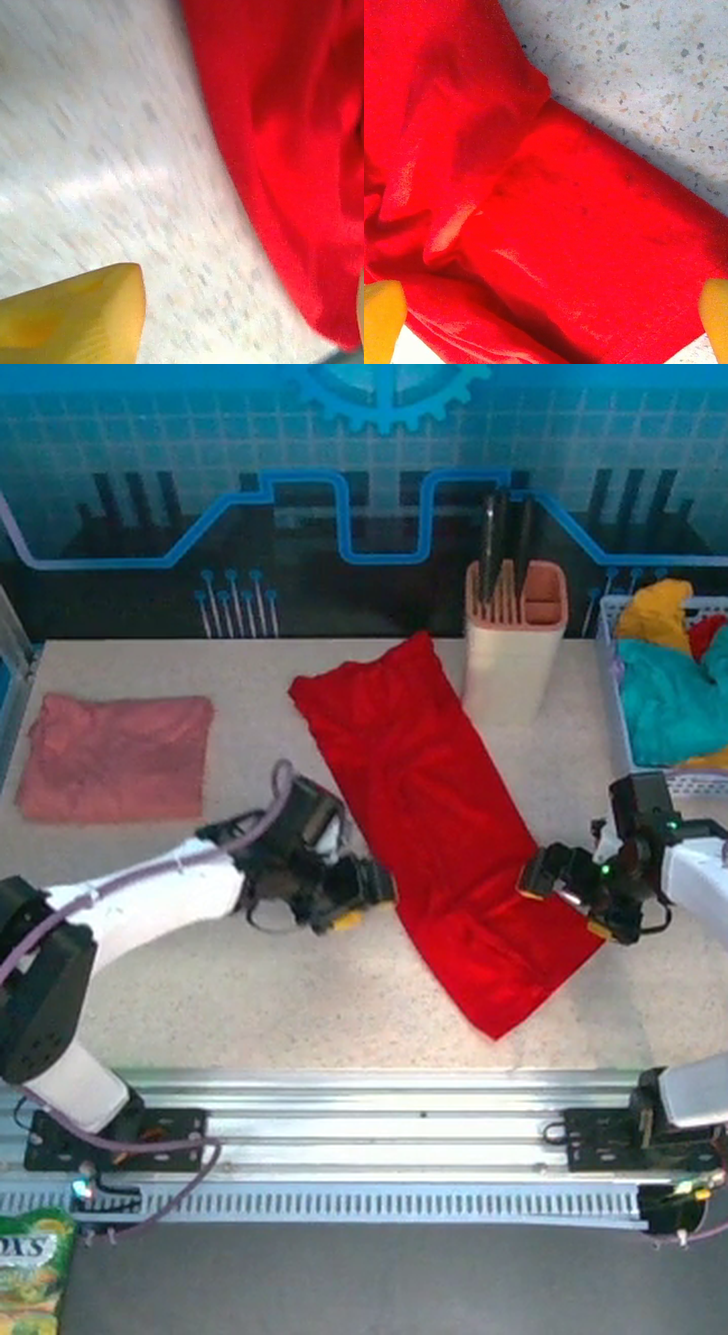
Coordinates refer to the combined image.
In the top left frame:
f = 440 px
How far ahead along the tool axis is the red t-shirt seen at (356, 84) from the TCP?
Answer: 0.114 meters
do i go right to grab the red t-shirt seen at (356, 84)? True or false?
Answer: True
